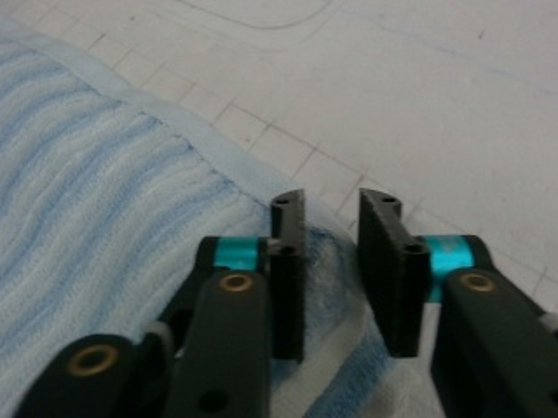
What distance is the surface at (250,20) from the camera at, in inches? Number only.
6.3
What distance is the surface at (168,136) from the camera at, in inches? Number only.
5.4
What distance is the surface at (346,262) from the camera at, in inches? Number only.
3.8
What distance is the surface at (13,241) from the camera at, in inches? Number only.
5.3
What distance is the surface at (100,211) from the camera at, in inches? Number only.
5.2
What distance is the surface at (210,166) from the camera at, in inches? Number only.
4.7
